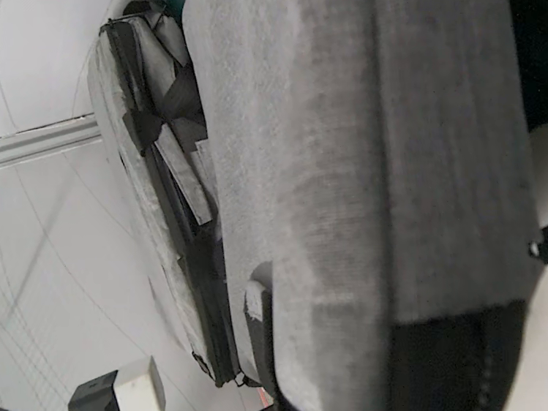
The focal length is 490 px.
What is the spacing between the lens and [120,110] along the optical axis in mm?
543

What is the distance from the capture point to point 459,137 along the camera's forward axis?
62 mm

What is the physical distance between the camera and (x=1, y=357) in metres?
0.798

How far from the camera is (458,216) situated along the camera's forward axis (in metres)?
0.062

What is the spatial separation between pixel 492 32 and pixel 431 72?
11 mm

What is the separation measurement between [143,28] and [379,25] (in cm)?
52.6

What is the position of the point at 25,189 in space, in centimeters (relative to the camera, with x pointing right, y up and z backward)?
(-36.9, 2.7, -85.5)

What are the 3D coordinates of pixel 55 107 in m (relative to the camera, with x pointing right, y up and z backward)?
(-0.320, 0.143, -0.825)

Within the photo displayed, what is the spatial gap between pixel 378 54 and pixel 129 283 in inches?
32.64

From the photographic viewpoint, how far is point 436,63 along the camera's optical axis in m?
0.062

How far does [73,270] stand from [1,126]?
0.224 metres

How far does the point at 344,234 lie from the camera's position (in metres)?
0.063

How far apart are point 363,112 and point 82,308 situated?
832 millimetres

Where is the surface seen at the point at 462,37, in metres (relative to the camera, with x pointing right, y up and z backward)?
(0.026, 0.022, -0.063)

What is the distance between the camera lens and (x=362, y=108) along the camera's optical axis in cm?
6.3

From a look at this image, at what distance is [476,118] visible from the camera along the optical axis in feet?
0.205

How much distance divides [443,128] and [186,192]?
0.488 m

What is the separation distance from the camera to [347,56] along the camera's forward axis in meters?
0.063
